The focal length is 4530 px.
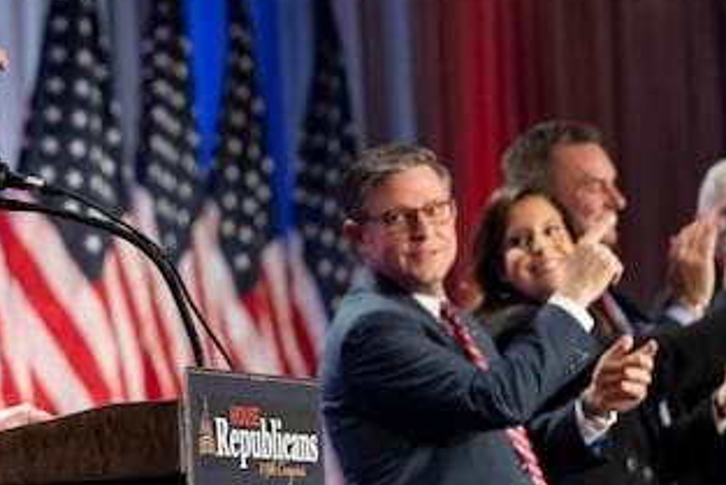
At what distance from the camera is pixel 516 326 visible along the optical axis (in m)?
7.96

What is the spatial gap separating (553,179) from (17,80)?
4.08 metres

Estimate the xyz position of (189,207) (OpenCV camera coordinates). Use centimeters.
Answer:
(-52, -10, 1364)

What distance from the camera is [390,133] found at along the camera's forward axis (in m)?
15.6

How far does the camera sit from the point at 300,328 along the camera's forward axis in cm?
1450

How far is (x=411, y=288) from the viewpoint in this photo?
7309mm

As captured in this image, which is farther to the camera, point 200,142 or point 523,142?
point 200,142

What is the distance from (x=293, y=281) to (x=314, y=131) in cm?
56

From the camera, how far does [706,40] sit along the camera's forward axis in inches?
786

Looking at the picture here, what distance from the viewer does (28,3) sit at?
12.9 metres

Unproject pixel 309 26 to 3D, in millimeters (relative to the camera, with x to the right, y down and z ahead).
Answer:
(-177, -717, 15052)

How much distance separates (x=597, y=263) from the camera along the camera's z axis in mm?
6947

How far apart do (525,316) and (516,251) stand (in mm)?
146

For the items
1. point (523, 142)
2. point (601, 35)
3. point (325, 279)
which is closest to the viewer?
point (523, 142)

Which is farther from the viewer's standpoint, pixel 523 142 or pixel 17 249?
pixel 17 249

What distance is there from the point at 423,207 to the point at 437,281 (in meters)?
0.14

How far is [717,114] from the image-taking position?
19.9m

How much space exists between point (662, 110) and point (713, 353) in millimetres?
11339

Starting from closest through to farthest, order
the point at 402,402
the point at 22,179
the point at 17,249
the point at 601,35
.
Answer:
the point at 22,179 < the point at 402,402 < the point at 17,249 < the point at 601,35

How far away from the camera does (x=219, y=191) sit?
14.0 meters

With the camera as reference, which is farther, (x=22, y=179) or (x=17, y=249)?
(x=17, y=249)

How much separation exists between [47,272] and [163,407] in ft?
25.8

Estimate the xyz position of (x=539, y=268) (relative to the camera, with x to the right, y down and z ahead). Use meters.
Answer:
(0.31, 0.04, 8.00)
